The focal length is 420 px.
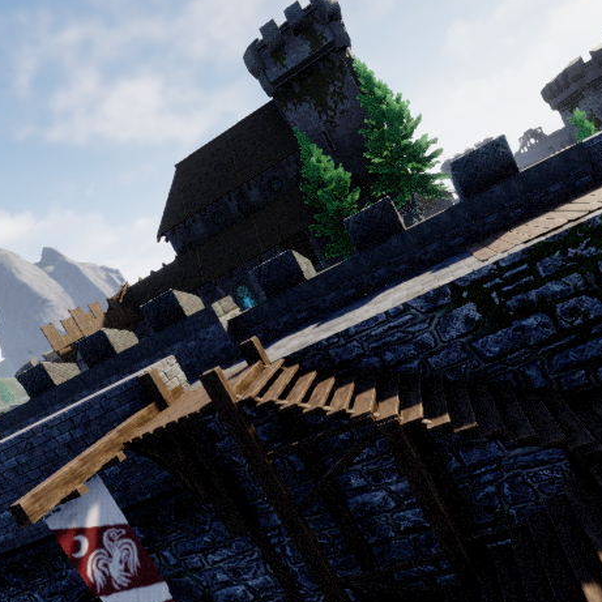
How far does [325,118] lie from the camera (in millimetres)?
33763

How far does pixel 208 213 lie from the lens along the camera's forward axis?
37.9 m

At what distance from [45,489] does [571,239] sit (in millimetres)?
8810

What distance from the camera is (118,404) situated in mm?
9100

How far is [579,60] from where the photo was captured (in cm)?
4696

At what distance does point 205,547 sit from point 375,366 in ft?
20.9

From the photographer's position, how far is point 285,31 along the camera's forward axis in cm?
3267

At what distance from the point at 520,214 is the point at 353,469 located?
7.11 m

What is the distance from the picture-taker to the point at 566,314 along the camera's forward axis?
691cm

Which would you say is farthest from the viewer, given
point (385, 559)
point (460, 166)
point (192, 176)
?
point (192, 176)

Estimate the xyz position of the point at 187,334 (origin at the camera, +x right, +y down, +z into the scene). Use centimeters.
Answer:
(-334, 102, 1252)

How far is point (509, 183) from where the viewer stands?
982 cm

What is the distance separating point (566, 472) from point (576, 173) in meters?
6.58

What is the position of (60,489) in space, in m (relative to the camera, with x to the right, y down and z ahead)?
(-3.46, 2.72, 6.09)

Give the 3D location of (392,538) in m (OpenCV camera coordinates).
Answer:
(1.96, 5.07, 8.64)

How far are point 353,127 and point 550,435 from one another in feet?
104

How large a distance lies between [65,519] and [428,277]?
7764 millimetres

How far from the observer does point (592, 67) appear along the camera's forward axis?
47.0m

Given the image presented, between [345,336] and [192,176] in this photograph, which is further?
[192,176]

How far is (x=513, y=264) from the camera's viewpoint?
6.97 meters

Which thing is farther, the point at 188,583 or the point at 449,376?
the point at 188,583

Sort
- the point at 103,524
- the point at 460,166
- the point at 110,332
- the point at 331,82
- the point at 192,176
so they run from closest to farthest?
the point at 103,524 → the point at 460,166 → the point at 110,332 → the point at 331,82 → the point at 192,176

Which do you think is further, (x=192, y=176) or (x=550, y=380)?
(x=192, y=176)
